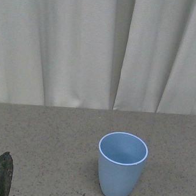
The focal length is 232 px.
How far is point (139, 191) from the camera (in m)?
0.433
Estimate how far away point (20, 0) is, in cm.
53.1
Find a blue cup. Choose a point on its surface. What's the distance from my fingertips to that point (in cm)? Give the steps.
Where the fingertips would meet: pixel (105, 167), depth ≈ 10.2 cm
Blue cup: pixel (121, 165), depth ≈ 34.3 cm
Ahead = object depth − fingertip depth = 34.3 − 10.2 = 24.1 cm
Right of the fingertips ≈ 4.4 cm
Down from the fingertips ≈ 4.8 cm
Total distance = √(ahead² + right² + down²) = √(24.1² + 4.4² + 4.8²) = 25.0 cm
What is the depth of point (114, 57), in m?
0.617
